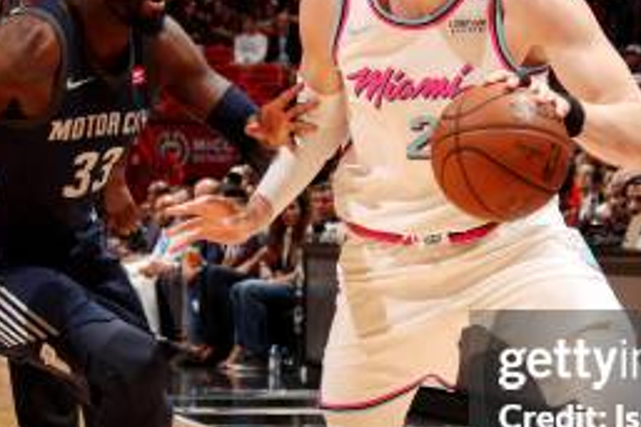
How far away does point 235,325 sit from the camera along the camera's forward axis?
13.7 metres

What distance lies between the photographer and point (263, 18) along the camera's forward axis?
21.1m

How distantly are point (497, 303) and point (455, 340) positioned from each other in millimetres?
148

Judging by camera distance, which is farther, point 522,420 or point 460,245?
point 522,420

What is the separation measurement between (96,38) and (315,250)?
7.18 m

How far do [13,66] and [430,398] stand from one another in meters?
5.75

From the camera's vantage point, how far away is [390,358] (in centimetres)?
440

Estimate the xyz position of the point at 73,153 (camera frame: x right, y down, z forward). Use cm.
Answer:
(-65, -16, 486)

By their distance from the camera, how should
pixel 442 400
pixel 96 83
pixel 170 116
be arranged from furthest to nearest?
pixel 170 116 → pixel 442 400 → pixel 96 83

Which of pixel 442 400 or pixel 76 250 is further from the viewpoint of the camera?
pixel 442 400

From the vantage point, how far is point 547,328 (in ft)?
14.3

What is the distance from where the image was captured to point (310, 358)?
1203cm

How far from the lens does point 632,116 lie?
410 cm

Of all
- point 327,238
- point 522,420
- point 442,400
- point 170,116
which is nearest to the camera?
point 522,420

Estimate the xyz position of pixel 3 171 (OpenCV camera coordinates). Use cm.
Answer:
(-83, -11, 486)

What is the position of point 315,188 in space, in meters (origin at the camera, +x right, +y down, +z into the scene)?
(-0.04, -0.19, 13.80)

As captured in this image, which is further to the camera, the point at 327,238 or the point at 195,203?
the point at 327,238

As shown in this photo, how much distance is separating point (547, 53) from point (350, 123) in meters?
0.54

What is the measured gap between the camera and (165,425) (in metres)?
4.56

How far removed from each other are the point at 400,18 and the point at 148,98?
877 mm

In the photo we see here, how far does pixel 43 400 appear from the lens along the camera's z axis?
737 centimetres

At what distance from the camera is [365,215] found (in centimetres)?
452

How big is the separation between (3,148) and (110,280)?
0.47 meters
